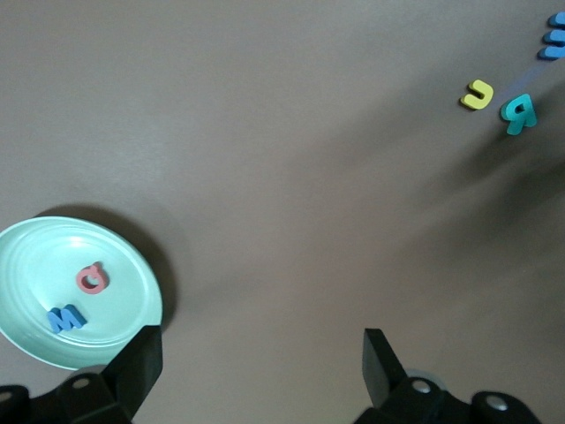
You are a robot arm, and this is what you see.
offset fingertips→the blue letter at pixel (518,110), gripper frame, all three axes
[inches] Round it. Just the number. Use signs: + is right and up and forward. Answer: 10, 6, 7
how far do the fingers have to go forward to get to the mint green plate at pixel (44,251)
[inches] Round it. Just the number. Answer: 8
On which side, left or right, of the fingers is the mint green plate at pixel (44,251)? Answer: left
